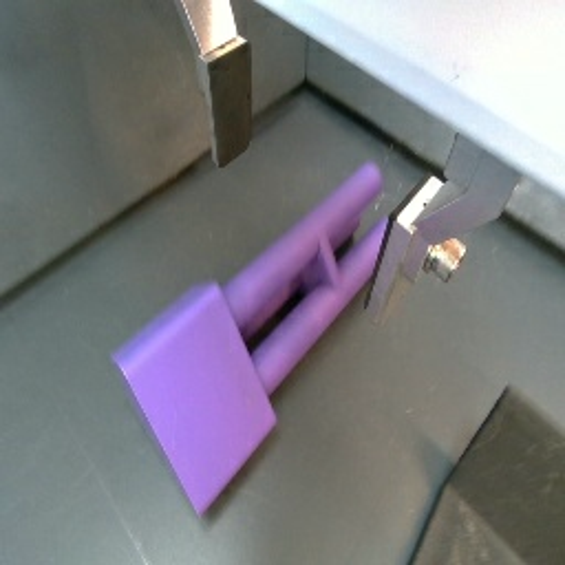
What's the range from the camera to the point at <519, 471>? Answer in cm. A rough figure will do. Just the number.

13

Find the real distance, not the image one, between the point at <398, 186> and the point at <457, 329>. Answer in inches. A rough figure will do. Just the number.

4

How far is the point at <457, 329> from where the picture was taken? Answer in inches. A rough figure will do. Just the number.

8

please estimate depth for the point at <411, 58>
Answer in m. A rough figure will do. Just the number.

0.07

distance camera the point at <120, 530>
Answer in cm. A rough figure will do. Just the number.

14

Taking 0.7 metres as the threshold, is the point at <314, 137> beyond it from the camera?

No

